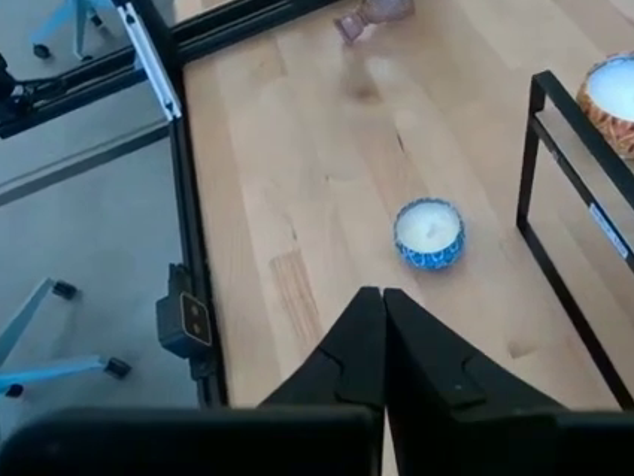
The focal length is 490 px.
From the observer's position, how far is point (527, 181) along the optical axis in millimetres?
378

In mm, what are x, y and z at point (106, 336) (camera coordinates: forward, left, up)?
(1526, 646, -302)

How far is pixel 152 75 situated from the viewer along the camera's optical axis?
24.83 inches

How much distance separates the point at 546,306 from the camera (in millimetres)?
393

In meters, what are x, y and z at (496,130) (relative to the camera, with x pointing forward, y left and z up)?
(0.493, -0.186, 0.112)

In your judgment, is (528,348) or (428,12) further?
(428,12)

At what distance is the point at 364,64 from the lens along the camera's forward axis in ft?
1.955

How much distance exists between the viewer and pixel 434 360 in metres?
0.071

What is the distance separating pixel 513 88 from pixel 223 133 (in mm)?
345

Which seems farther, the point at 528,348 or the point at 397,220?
the point at 397,220

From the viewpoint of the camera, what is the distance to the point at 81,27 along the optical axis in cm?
236.2

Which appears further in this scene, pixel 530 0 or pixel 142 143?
pixel 142 143

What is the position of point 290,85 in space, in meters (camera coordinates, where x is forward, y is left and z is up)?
(0.615, 0.034, 0.194)

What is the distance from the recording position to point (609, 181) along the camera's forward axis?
10.53 inches

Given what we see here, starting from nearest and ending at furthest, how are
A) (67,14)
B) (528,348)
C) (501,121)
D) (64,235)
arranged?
(528,348) → (501,121) → (64,235) → (67,14)

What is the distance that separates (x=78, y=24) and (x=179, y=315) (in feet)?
8.060

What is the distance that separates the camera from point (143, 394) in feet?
4.552

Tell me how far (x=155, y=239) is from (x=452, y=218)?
141.5 centimetres

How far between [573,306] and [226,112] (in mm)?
458

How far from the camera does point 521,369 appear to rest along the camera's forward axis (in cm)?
37.5

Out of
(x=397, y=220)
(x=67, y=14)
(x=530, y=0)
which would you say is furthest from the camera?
(x=67, y=14)

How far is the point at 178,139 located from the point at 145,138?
1.453 metres

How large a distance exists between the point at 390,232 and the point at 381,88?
197mm
